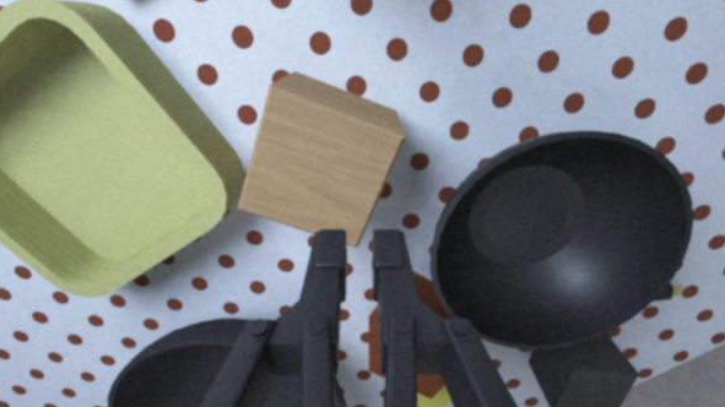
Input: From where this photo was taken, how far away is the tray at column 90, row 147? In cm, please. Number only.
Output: 20.6
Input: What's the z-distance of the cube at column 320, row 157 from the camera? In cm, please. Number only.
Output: 15.0
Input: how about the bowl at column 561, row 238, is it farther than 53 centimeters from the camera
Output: No
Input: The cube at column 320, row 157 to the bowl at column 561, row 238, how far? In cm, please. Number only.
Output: 16.3
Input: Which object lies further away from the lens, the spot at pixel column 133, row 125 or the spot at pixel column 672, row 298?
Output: spot at pixel column 672, row 298
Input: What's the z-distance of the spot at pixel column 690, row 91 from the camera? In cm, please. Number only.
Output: 19.1
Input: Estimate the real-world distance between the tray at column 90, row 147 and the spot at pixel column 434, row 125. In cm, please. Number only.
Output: 19.1
